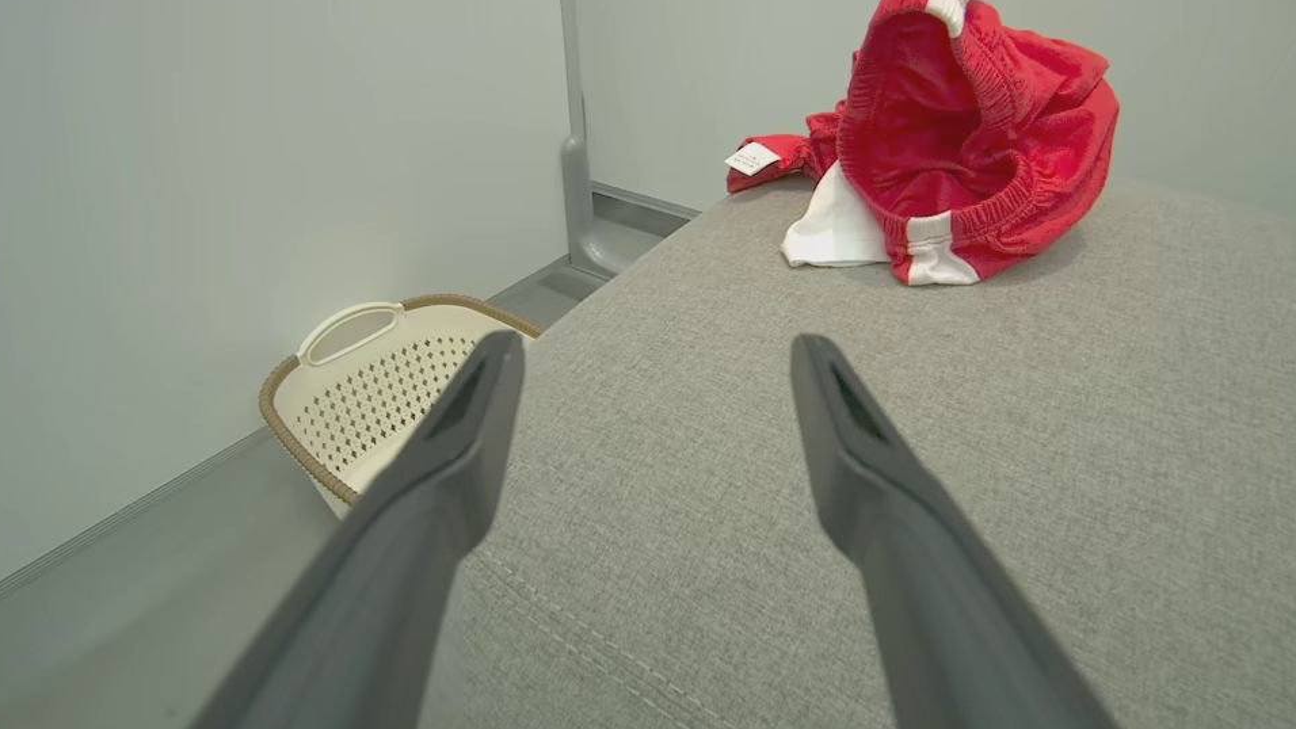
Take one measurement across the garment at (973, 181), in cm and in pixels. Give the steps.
Physical size ≈ 12.9 cm
Endpoints: (850, 80), (1050, 244)
Size in the image = √((1050 - 850)² + (244 - 80)²) = 259 px
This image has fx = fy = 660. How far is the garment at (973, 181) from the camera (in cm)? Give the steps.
Distance from the camera = focal length × physical size / size in the image = 660 × 12.9 / 259 = 32.9 cm
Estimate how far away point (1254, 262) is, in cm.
34.6
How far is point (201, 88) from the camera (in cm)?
52.8
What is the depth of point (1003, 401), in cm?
27.0
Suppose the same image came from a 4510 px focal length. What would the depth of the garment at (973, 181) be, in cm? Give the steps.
Distance from the camera = focal length × physical size / size in the image = 4510 × 12.9 / 259 = 224.6 cm
